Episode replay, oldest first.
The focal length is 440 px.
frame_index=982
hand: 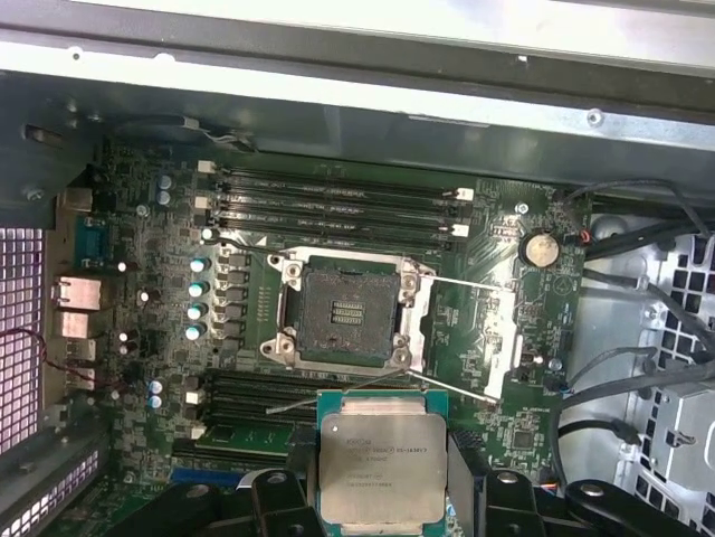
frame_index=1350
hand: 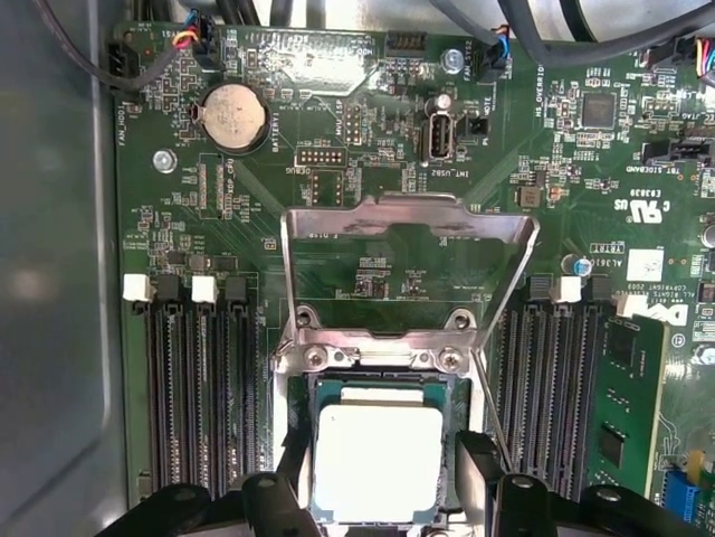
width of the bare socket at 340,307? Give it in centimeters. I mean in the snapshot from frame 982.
8.7 centimetres.
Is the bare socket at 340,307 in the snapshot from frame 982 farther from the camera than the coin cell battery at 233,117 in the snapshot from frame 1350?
Yes.
